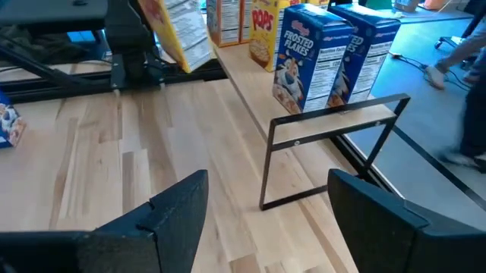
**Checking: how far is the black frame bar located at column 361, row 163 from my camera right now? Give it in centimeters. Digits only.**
45.7

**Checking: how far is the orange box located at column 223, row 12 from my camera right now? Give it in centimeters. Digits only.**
43.6

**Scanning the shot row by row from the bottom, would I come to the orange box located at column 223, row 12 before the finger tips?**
no

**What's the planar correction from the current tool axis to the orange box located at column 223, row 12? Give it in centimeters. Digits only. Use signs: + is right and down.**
(-5.6, -11.0)

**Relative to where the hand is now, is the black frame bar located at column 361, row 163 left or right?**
right

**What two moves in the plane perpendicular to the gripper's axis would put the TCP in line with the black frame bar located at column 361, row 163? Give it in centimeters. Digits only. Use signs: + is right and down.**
(19.9, 15.1)

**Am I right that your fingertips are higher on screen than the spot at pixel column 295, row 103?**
no

